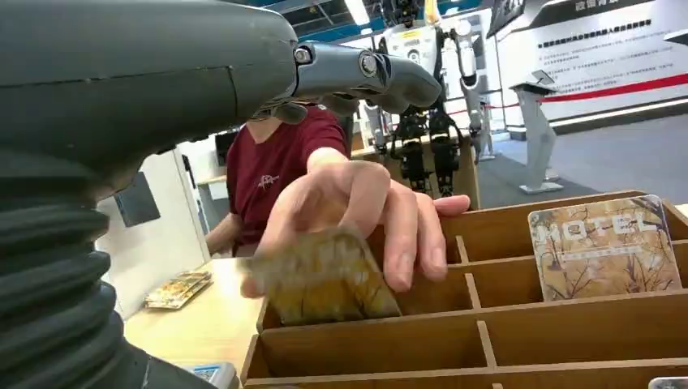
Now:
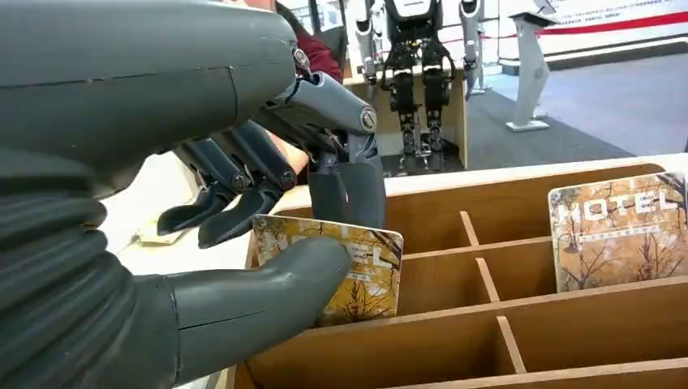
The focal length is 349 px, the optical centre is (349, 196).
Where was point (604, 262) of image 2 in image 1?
[589, 280]
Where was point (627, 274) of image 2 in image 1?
[617, 295]
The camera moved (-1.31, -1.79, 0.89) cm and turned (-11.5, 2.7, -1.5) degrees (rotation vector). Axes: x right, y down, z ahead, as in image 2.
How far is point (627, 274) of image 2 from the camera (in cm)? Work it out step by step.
Match in image 1: (617, 295)
Lens distortion: small
Without the rotation = (617, 295) rotated by (11.5, -2.7, 1.5) degrees = (581, 227)
Shift in y = 227 - 274 = -47 px
Pixels from centre = 227 - 196 = 31 px
Depth = (focal length × move down - pixels from centre × move ahead) / shift = (349 × (-1.79) - 31 × 0.89) / (-47) = (-624.71 - 27.59) / (-47) = -652.3 / (-47) = 13.9 cm
